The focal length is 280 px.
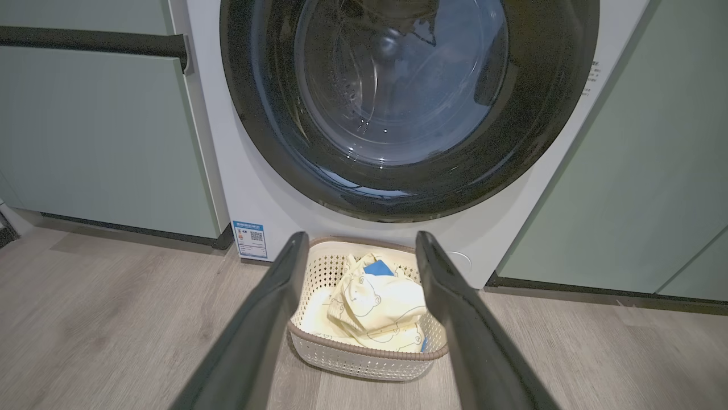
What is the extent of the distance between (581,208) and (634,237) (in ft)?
0.521

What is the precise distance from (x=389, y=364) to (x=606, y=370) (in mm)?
507

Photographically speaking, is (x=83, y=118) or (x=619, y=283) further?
(x=619, y=283)

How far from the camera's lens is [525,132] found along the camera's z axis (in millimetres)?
395

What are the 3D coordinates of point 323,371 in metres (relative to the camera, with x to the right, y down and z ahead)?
(-0.073, 0.320, 0.514)

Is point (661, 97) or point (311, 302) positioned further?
point (311, 302)

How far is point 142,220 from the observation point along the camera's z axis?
0.630 m

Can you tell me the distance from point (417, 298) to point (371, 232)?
0.164 meters

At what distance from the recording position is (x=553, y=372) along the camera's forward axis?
1.819 feet

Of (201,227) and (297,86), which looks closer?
(297,86)

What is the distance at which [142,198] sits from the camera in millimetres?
588

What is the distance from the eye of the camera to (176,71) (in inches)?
16.61

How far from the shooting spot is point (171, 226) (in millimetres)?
632

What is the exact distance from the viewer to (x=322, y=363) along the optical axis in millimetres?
479

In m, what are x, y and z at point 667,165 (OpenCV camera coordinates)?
(0.515, -0.057, 0.444)

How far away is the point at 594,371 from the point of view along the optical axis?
1.849 feet

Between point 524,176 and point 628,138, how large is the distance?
162 mm

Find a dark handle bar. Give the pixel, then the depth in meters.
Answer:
(90, 43), 0.404 meters
